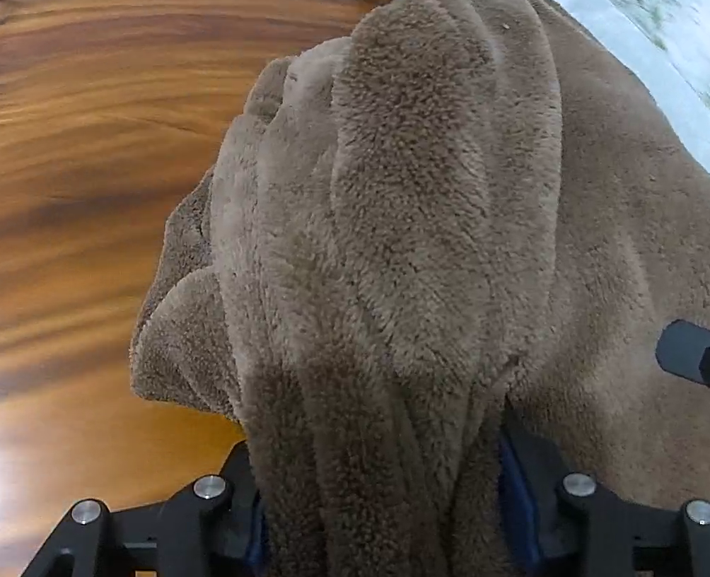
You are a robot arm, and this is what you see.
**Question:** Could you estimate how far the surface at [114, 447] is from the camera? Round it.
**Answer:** Depth: 17 cm.

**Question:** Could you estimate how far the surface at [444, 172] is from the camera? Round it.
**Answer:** Depth: 10 cm.

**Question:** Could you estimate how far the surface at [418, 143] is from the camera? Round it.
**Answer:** Depth: 10 cm.

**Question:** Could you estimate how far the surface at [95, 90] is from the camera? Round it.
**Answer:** Depth: 25 cm.

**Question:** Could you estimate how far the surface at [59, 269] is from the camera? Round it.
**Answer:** Depth: 19 cm.

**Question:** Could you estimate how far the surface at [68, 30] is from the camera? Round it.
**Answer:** Depth: 26 cm.

